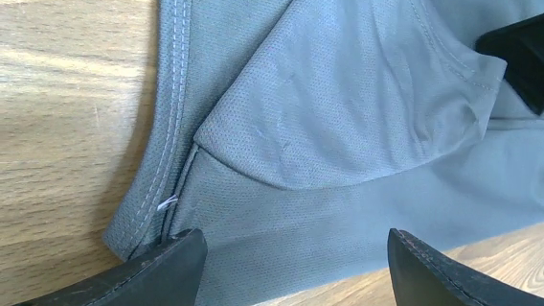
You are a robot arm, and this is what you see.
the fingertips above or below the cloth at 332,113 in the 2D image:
below
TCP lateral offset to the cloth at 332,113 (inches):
right: 0.7
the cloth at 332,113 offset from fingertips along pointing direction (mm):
65
